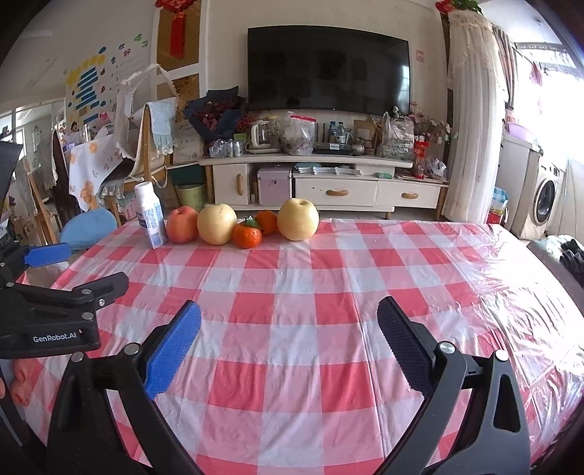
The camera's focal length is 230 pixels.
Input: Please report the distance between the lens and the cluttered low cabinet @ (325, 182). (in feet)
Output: About 4.6 ft
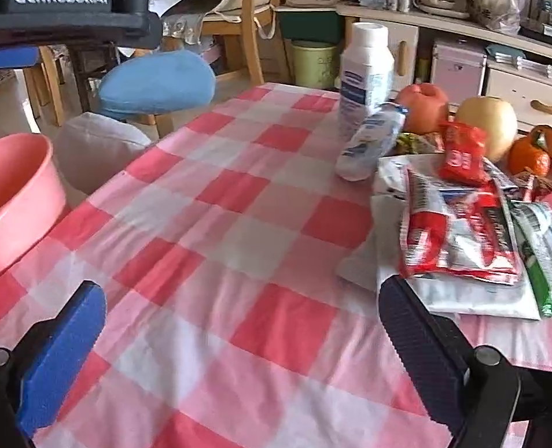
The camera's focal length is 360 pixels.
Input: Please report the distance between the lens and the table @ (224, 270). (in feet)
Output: About 0.9 ft
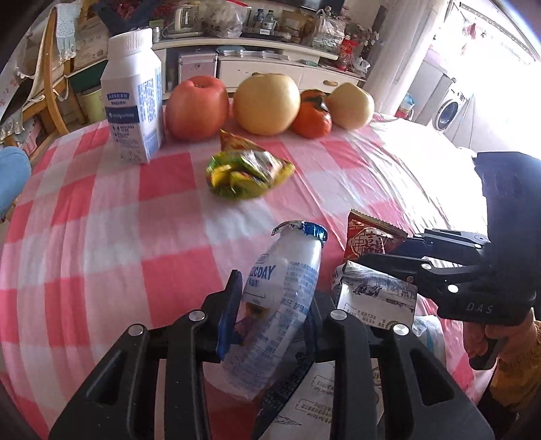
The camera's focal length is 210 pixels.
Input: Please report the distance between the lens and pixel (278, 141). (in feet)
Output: About 0.8 ft
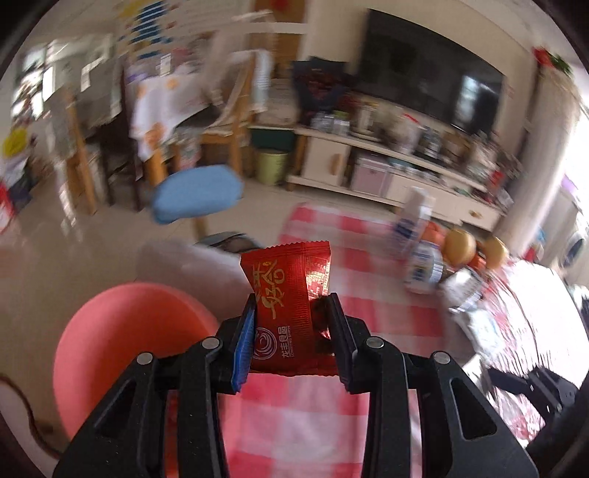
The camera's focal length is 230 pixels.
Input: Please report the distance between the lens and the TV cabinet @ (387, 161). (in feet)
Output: About 4.3 ft
